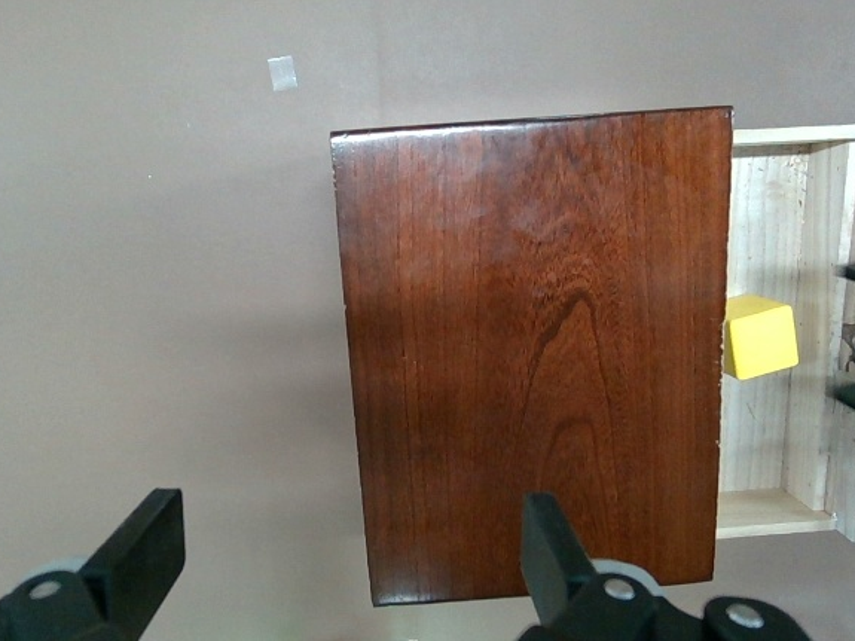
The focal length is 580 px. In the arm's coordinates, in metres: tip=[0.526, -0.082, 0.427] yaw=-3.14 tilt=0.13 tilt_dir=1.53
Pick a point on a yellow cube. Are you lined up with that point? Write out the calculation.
Yellow cube: pixel (760, 324)
Where the gripper would land: (375, 312)
Offset right in the picture ≈ 0.288 m
Offset up in the picture ≈ -0.027 m
Picture right, in the arm's axes = (cos(yaw), sin(yaw)) = (cos(-3.14), sin(-3.14)) = (-1.000, -0.002)
Picture up, in the arm's axes = (-sin(yaw), cos(yaw)) = (0.002, -1.000)
Move = offset right × picture right + offset up × picture up = 0.288 × (-1.000, -0.002) + (-0.027) × (0.002, -1.000) = (-0.288, 0.026) m
Target = tip + move = (0.526, -0.082) + (-0.288, 0.026) = (0.238, -0.056) m
Distance to move = √((-0.288)² + 0.026²) = 0.289 m
Lined up (within 0.02 m)? 0.289 ≥ 0.02, so no
